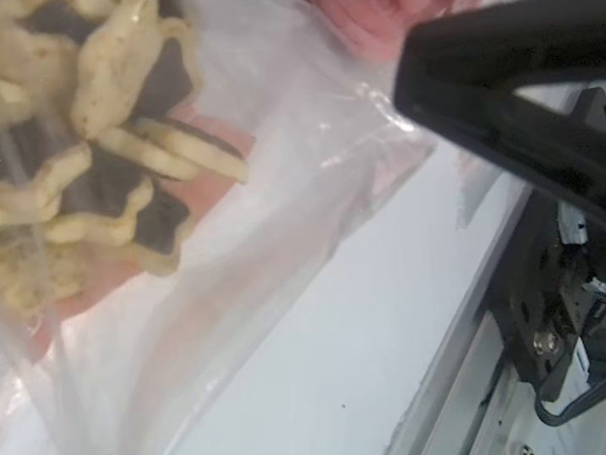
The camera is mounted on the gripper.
Comparing how far pixel [372, 244] and pixel [297, 298] are from the camera, the nearer is pixel [297, 298].
Measured from the camera, the farther of pixel [208, 146] and pixel [522, 142] is pixel [208, 146].
In this image, the depth of pixel [79, 172] is roughly 10.2 cm.
Between pixel [297, 298] and pixel [522, 142], the distance is 12.2 cm.
Between pixel [208, 146] and pixel [151, 452], the distance is 8.4 cm.
Of pixel [497, 336] and pixel [151, 452], the camera is farther from pixel [497, 336].
